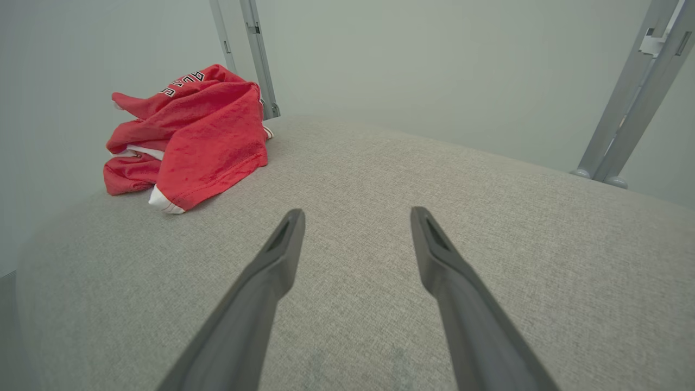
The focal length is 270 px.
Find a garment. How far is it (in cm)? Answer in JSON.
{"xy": [187, 150], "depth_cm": 30.2}
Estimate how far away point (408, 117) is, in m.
0.731
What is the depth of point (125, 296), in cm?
21.6
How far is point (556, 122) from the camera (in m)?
0.533
